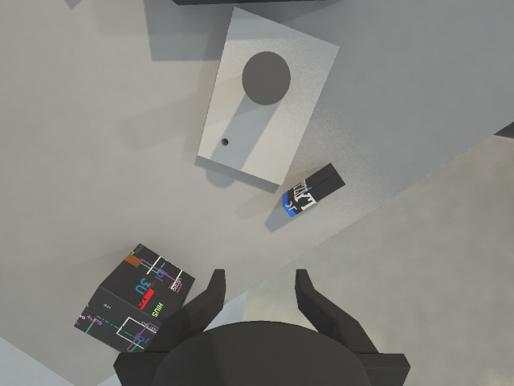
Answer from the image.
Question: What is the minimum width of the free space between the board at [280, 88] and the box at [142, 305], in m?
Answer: 0.148

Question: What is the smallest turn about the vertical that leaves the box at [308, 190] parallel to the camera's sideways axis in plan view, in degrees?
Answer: 38

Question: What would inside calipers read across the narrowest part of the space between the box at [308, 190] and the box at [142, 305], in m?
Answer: 0.164

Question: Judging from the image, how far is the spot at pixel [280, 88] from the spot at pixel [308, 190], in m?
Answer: 0.101

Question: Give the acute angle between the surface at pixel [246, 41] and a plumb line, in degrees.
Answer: 90

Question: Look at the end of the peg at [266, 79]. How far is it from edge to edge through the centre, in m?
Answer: 0.030

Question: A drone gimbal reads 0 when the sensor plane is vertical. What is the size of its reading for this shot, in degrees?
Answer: 67

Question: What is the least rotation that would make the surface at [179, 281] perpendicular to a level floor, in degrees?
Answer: 0

